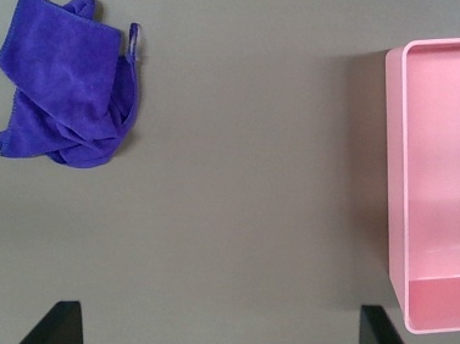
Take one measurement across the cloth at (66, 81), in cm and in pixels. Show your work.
Physical span: about 19.2 cm
Edge pixels: (64, 163), (69, 1)
Apparent span = sqrt((69 - 64)^2 + (163 - 1)^2) = 162 px
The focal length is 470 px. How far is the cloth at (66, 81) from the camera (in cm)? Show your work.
Depth = focal length * physical span / apparent span = 470 * 19.2 / 162 = 55.7 cm
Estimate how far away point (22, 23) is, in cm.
54.8
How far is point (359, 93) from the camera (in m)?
0.571
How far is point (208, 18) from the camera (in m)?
0.554
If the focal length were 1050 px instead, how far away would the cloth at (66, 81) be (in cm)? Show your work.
Depth = focal length * physical span / apparent span = 1050 * 19.2 / 162 = 124.4 cm
